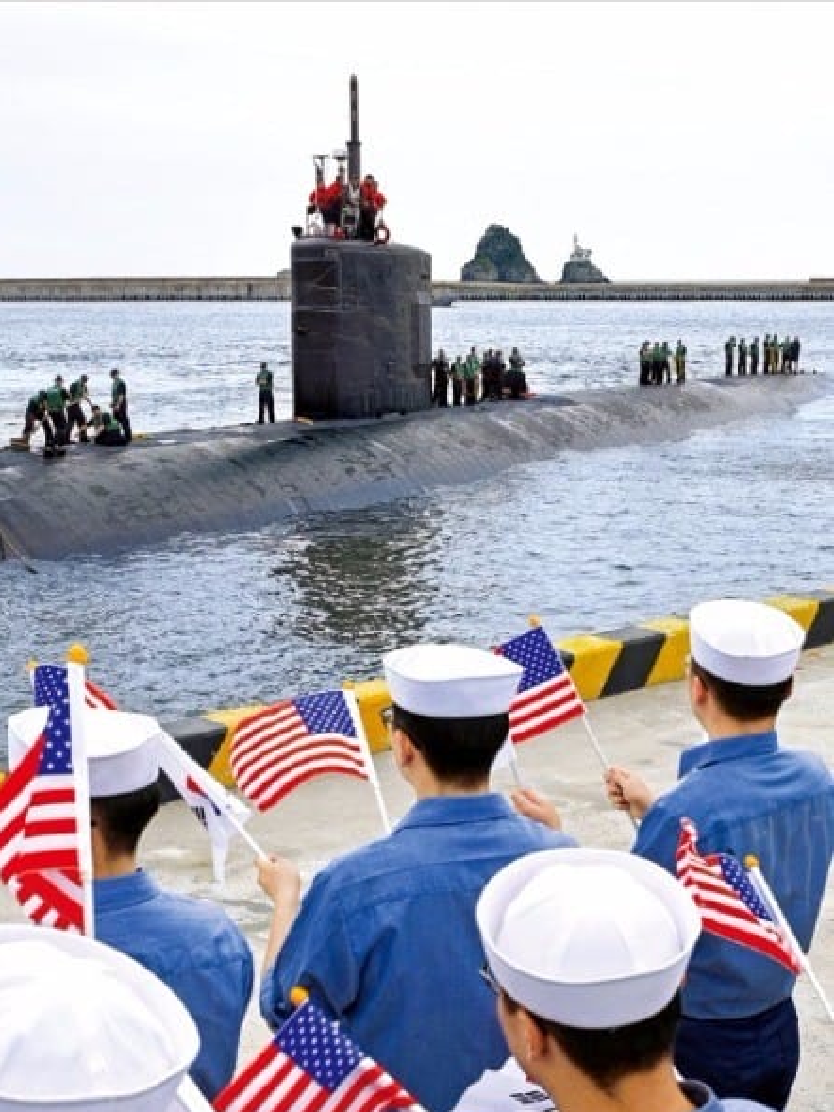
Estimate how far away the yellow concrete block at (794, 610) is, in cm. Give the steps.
Edge pixels: (765, 600), (809, 633)
True size ≈ 41.5 cm
Size in the image = √((809 - 765)² + (633 - 600)²) = 55 px
Focal length ≈ 1670 px
Distance from the camera = focal length × true size / size in the image = 1670 × 41.5 / 55 = 1260.1 cm
